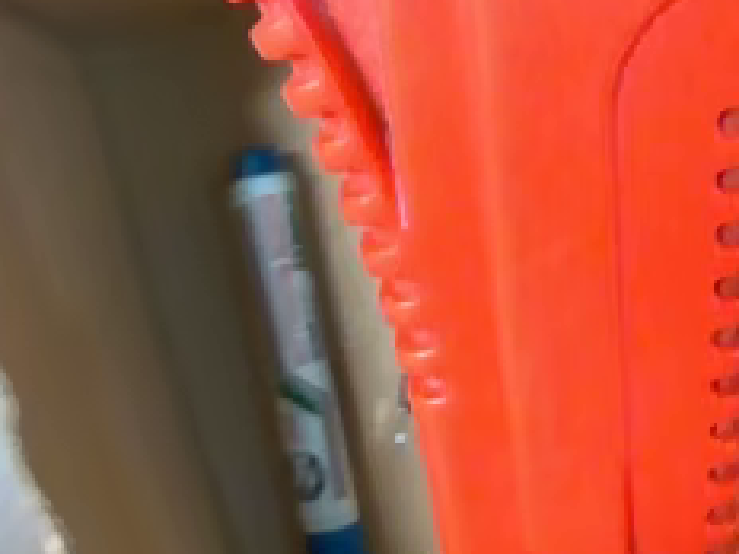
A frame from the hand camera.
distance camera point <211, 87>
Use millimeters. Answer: Somewhere near 289 millimeters.
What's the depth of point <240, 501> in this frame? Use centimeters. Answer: About 29.5 centimeters.
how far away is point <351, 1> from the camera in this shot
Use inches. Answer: The camera is 2.5 inches from point <351, 1>.
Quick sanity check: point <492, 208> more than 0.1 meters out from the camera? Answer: no
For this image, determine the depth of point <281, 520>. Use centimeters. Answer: I'd say 29.5 centimeters.
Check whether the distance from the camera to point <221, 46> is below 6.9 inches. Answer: no
